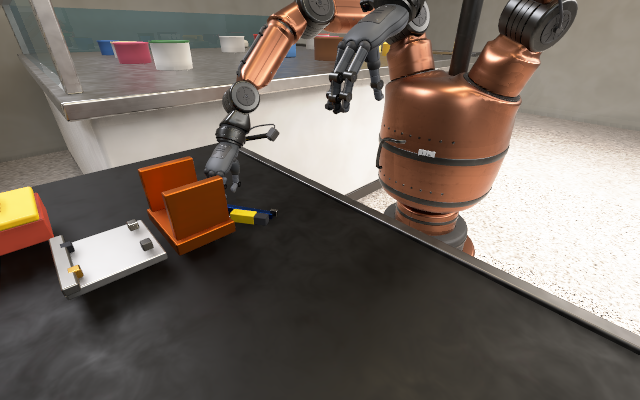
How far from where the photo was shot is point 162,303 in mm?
467

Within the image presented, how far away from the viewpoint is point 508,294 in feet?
1.60

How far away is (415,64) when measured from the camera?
34.31 inches

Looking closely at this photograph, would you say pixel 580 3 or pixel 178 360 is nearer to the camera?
pixel 178 360

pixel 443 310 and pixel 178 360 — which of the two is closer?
pixel 178 360

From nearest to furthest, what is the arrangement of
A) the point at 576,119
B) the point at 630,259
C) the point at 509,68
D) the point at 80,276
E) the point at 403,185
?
1. the point at 80,276
2. the point at 509,68
3. the point at 403,185
4. the point at 630,259
5. the point at 576,119

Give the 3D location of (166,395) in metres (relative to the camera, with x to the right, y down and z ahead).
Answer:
(-0.179, 0.228, 0.350)

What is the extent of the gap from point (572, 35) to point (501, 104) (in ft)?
17.23

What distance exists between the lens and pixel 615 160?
3.20 m

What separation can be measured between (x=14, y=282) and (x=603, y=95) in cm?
616.0

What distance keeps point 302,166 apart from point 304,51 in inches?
73.87

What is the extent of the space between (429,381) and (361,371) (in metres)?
0.08

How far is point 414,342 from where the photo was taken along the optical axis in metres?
0.41

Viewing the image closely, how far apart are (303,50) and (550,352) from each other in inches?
137.04

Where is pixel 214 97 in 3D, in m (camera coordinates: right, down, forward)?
(-0.423, -0.411, 1.202)

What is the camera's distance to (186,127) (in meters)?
1.29

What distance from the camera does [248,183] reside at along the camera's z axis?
0.83m

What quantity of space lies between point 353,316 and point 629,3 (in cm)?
583.7

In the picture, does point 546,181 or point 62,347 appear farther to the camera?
point 546,181

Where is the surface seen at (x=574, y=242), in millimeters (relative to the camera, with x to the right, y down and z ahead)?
(1655, 276, 1951)

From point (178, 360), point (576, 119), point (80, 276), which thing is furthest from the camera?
point (576, 119)

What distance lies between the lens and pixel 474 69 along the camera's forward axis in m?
0.76

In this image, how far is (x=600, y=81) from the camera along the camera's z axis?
14.009ft
